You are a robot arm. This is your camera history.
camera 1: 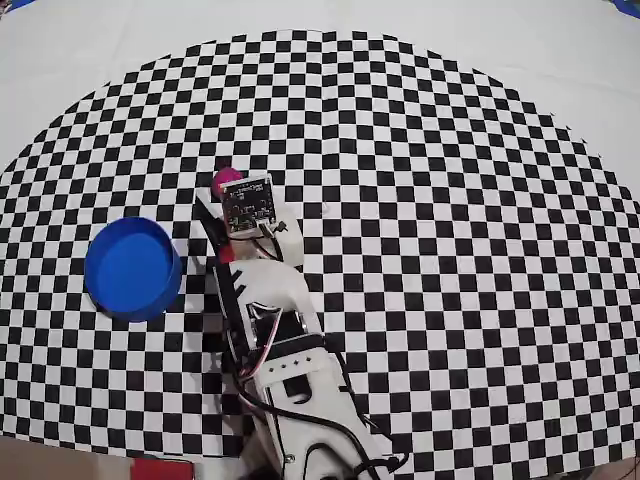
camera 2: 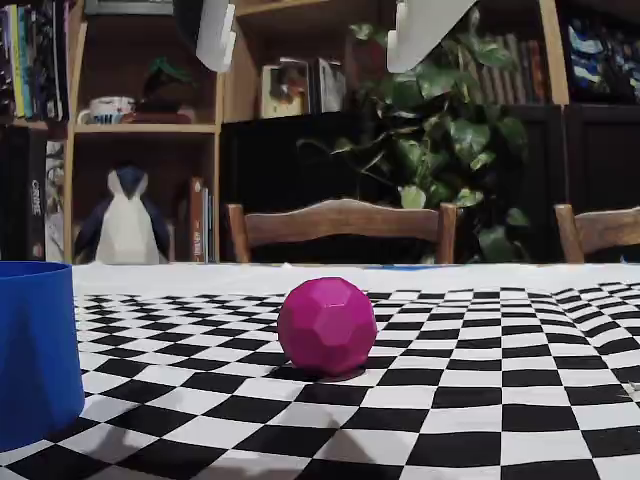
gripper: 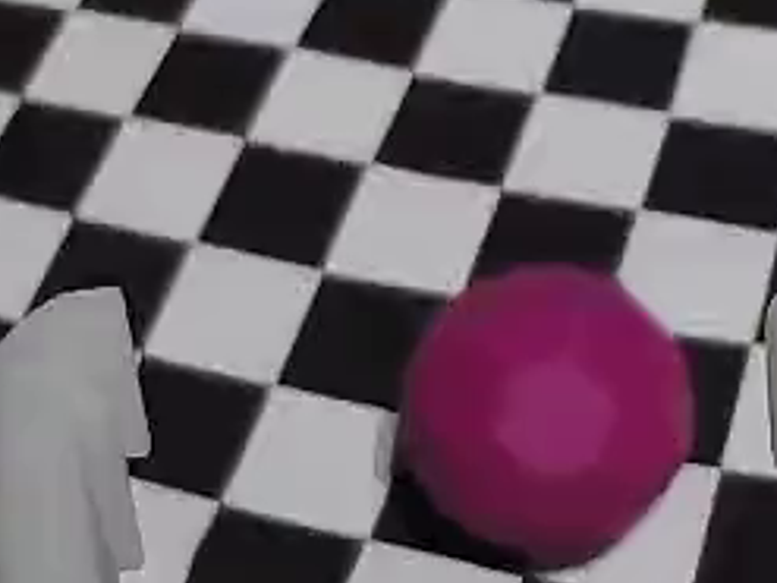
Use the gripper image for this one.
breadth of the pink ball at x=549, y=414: 3 cm
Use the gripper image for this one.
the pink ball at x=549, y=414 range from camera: 18 cm
